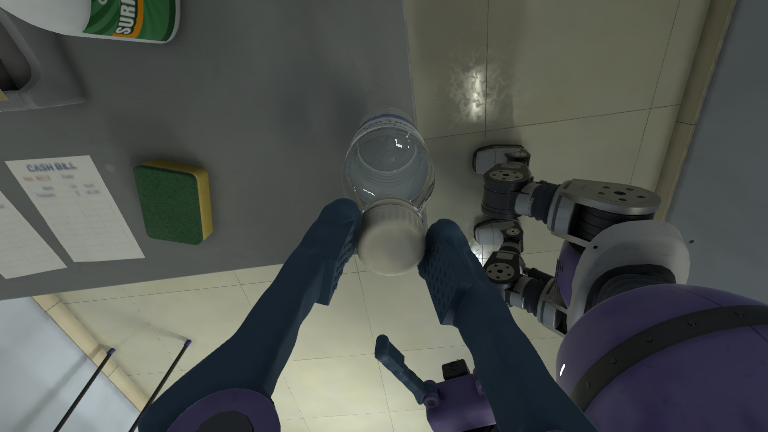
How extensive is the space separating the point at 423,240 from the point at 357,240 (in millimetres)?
28

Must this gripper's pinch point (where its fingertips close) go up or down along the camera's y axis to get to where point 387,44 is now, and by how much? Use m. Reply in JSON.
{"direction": "up", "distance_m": 0.181}

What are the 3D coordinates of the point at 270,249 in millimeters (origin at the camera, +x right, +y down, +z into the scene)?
(-158, 47, 405)

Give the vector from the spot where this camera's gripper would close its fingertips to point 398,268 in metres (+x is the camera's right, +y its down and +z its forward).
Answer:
(0.004, 0.014, -0.004)

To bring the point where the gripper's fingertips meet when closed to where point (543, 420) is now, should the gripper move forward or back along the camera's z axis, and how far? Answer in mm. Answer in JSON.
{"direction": "back", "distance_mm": 70}

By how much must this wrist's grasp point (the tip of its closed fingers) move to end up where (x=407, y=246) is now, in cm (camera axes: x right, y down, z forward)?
(0.7, 0.3, -1.0)

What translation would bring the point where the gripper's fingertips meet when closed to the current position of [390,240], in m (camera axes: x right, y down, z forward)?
(0.000, 0.000, -0.012)

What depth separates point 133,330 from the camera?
1.620m

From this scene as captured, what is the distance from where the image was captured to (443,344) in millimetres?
1665

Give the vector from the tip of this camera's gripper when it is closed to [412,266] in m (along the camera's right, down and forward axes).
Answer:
(0.010, 0.013, -0.005)

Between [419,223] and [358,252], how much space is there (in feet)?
0.097

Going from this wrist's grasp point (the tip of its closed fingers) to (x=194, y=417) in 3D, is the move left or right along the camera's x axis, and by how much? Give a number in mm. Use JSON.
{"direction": "left", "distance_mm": 34}

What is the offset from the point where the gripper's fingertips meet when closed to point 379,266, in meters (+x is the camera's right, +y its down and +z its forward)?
(-0.005, 0.013, -0.005)

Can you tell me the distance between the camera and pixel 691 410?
34.0cm

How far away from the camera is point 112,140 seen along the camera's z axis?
0.336 m

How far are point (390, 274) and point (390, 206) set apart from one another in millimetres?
31

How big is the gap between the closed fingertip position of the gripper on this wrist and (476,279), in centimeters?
4.6

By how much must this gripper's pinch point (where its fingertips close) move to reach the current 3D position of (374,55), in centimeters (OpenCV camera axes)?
(-1.3, -17.3, 16.0)

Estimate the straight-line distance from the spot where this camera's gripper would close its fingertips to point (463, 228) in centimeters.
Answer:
122.9

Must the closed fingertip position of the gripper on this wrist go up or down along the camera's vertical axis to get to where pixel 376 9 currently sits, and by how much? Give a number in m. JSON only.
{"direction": "up", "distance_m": 0.207}
